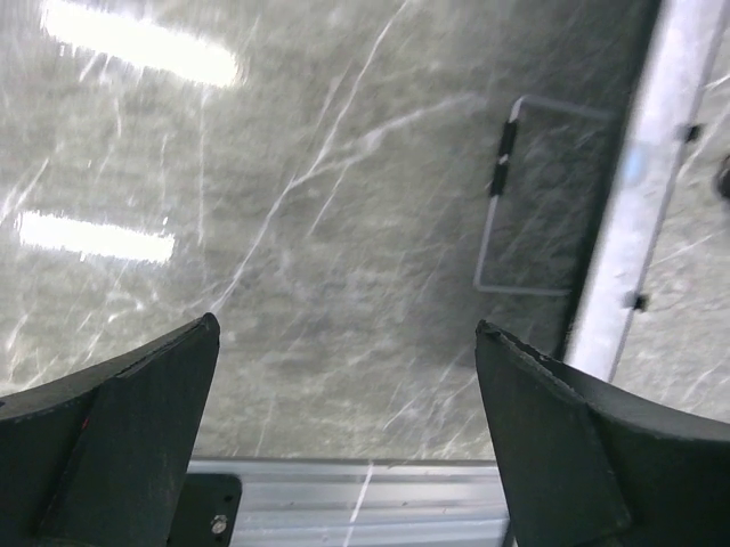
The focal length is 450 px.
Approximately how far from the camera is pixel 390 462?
15.80 inches

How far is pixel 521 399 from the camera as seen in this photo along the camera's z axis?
0.10 metres

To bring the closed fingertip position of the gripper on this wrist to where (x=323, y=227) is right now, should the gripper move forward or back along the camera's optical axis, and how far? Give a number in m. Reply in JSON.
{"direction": "forward", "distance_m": 0.169}

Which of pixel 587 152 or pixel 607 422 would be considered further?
pixel 587 152

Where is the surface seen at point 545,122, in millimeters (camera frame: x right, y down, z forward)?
(142, -120, 346)

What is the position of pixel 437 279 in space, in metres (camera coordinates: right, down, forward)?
(0.059, 0.003, 0.359)

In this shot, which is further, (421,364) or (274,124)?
(421,364)

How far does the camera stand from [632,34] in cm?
34.6

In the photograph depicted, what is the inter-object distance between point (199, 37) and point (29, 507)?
26.7 cm

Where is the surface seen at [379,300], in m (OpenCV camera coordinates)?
(0.012, 0.019, 0.349)

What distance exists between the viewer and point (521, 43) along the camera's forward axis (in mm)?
322

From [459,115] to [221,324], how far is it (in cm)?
22.8

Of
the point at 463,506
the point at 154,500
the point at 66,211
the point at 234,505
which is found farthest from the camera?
the point at 463,506

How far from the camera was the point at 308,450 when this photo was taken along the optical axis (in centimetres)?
37.3

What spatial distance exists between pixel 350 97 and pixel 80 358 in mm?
252

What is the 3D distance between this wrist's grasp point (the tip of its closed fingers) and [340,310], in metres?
0.19

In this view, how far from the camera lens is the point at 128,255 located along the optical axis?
0.29 meters

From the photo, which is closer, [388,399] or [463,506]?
[388,399]

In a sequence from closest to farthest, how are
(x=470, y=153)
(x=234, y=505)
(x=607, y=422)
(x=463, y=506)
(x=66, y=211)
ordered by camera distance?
(x=607, y=422)
(x=66, y=211)
(x=470, y=153)
(x=234, y=505)
(x=463, y=506)

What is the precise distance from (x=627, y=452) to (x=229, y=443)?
338mm

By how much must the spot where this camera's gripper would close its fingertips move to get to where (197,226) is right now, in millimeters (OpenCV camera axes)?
(-103, -51, 144)

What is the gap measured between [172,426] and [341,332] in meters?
0.24

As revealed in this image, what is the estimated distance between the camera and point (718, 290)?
1.528ft

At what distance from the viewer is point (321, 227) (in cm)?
31.8

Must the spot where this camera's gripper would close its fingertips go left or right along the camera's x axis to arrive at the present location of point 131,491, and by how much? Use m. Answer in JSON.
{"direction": "left", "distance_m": 0.044}

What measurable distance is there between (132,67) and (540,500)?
290 mm

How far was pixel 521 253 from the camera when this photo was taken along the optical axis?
376 millimetres
